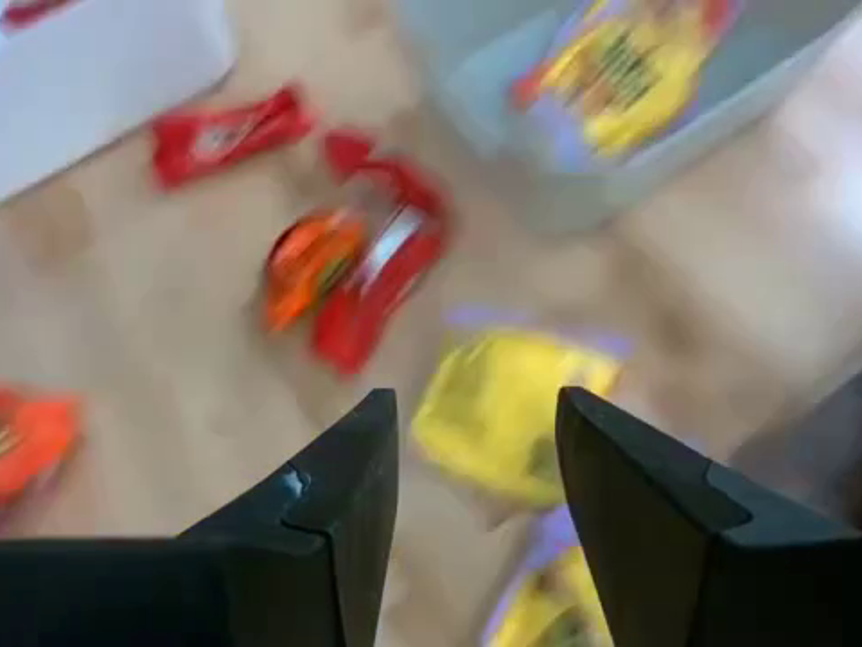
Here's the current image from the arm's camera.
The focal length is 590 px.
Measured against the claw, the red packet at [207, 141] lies left.
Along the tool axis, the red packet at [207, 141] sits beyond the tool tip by 22.4 cm.
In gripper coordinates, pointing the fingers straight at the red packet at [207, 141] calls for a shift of 13.2 cm left and 3.6 cm up.
